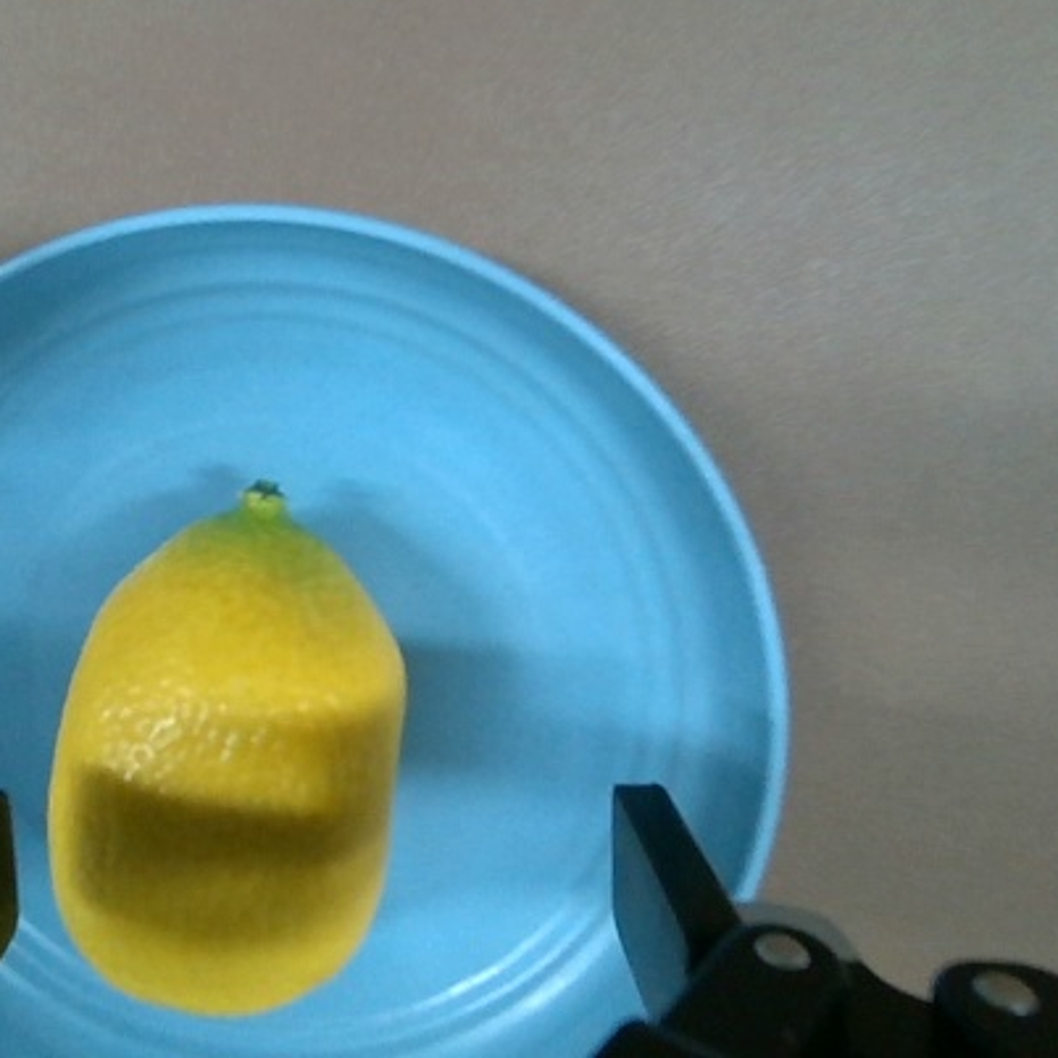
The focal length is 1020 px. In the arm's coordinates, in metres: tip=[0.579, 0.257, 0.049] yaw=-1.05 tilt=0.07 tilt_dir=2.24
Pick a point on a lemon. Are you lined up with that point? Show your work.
Lemon: at (230, 756)
Going straight down, the gripper lands at: (315, 801)
Gap right in the image ≈ -0.011 m
Gap up in the image ≈ 0.011 m
Image right, in the arm's axes = (cos(yaw), sin(yaw)) = (cos(-1.05), sin(-1.05)) = (0.498, -0.867)
Image up, in the arm's axes = (-sin(yaw), cos(yaw)) = (0.867, 0.498)
Move = gap right · image right + gap up · image up = -0.011 · (0.498, -0.867) + 0.011 · (0.867, 0.498) = (0.004, 0.015) m
New position = tip + move = (0.579, 0.257) + (0.004, 0.015) = (0.583, 0.272) m
Length of the move = √(0.004² + 0.015²) = 0.016 m
Lined up (within 0.02 m)? 0.016 < 0.02, so yes
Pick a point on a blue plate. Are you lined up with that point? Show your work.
Blue plate: at (588, 506)
Going straight down, the gripper lands at: (315, 801)
Gap right in the image ≈ 0.049 m
Gap up in the image ≈ 0.039 m
Image right, in the arm's axes = (cos(yaw), sin(yaw)) = (cos(-1.05), sin(-1.05)) = (0.498, -0.867)
Image up, in the arm's axes = (-sin(yaw), cos(yaw)) = (0.867, 0.498)
Move = gap right · image right + gap up · image up = 0.049 · (0.498, -0.867) + 0.039 · (0.867, 0.498) = (0.058, -0.023) m
New position = tip + move = (0.579, 0.257) + (0.058, -0.023) = (0.637, 0.234) m
Length of the move = √(0.058² + (-0.023)²) = 0.062 m
Lined up (within 0.02 m)? 0.062 ≥ 0.02, so no
